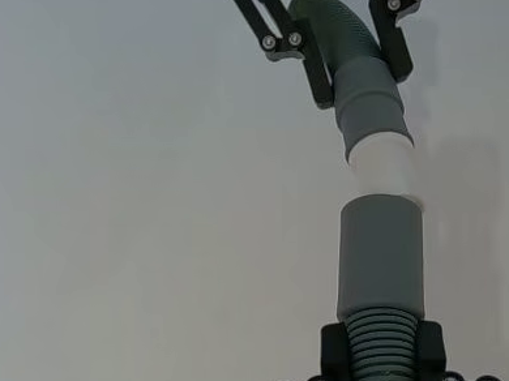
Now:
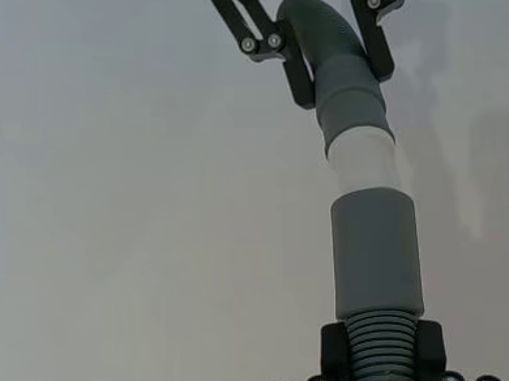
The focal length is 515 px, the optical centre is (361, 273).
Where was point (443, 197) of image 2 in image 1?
[436, 207]
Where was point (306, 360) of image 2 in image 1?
[304, 364]
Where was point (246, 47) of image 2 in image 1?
[266, 45]
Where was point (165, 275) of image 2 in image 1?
[161, 282]
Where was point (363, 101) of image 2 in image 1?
[383, 106]
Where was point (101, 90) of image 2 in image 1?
[95, 95]
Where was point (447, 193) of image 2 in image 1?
[439, 203]
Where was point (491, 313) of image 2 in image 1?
[485, 320]
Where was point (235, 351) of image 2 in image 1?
[233, 358]
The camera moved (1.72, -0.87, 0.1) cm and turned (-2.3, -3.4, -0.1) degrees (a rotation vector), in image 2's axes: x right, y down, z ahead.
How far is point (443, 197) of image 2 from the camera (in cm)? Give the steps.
Same point in image 1: (436, 207)
Lens distortion: small
Without the rotation = (436, 207) rotated by (2.3, 3.4, 0.1) degrees = (468, 185)
Shift in x = 468 - 443 = 25 px
Pixels from centre = 468 - 361 = 107 px
Depth = (focal length * move right - pixels from centre * move ahead) / shift = (515 * 1.72 - 107 * 0.1) / 25 = (885.8 - 10.7) / 25 = 875.1 / 25 = 35.0 cm
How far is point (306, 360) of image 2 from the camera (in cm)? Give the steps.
Same point in image 1: (304, 364)
Lens distortion: small
Without the rotation = (304, 364) rotated by (2.3, 3.4, 0.1) degrees = (335, 342)
Shift in x = 335 - 306 = 29 px
Pixels from centre = 335 - 361 = -26 px
Depth = (focal length * move right - pixels from centre * move ahead) / shift = (515 * 1.72 - (-26) * 0.1) / 29 = (885.8 - (-2.6)) / 29 = 888.4 / 29 = 30.6 cm
